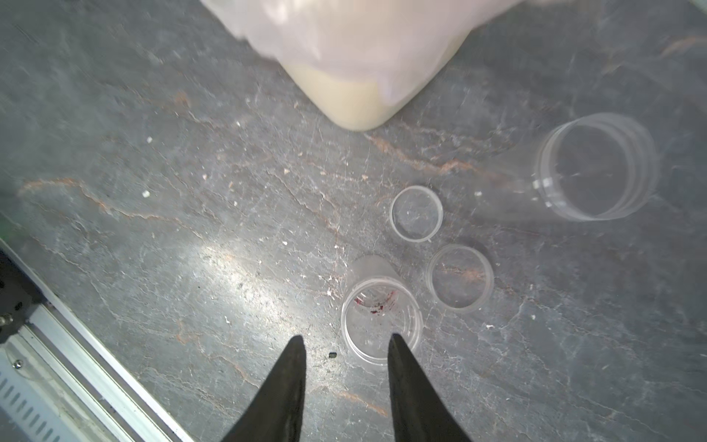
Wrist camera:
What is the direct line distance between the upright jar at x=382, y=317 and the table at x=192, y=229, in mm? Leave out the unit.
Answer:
236
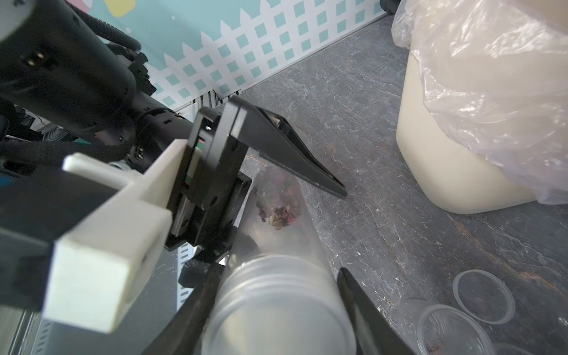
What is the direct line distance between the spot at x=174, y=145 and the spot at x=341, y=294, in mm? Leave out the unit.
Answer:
104
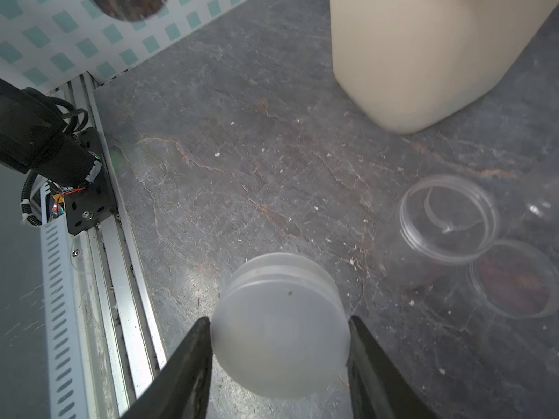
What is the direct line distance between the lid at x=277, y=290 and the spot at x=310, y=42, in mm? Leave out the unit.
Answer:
471
